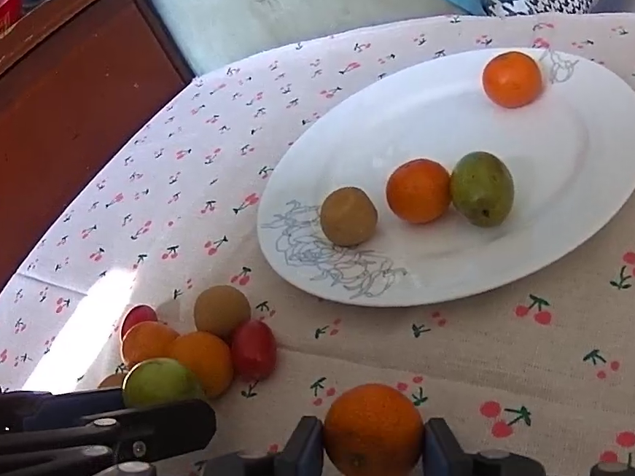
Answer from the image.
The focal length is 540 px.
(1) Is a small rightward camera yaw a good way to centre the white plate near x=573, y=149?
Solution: Yes
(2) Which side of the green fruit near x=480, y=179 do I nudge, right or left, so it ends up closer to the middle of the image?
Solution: Right
